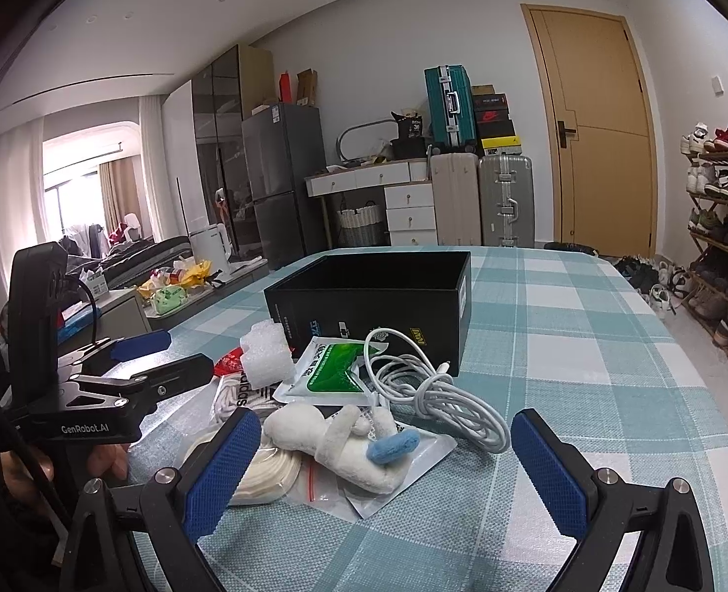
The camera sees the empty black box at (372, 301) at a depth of 9.3 inches.
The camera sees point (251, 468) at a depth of 5.8 inches.
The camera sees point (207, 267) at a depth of 40.1 inches.
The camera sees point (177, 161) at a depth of 110.5 inches.
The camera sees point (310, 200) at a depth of 94.7 inches.
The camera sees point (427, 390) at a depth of 6.9 inches.
